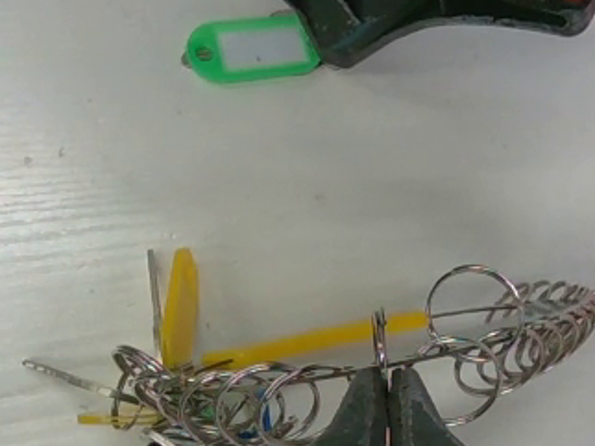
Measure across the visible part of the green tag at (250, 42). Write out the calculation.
Actual size ≈ 2.3 cm
Edges: (248, 18), (255, 80)
Size in pixels = √((255 − 248)² + (80 − 18)²) = 62 px
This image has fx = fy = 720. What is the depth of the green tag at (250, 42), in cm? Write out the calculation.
Distance from the camera = focal length × actual size / size in pixels = 720 × 2.3 / 62 = 26.7 cm
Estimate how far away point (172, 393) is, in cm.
19.8
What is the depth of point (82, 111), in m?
0.23
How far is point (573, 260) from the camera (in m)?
0.29
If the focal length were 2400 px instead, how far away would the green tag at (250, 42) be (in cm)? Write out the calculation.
Distance from the camera = focal length × actual size / size in pixels = 2400 × 2.3 / 62 = 89.0 cm
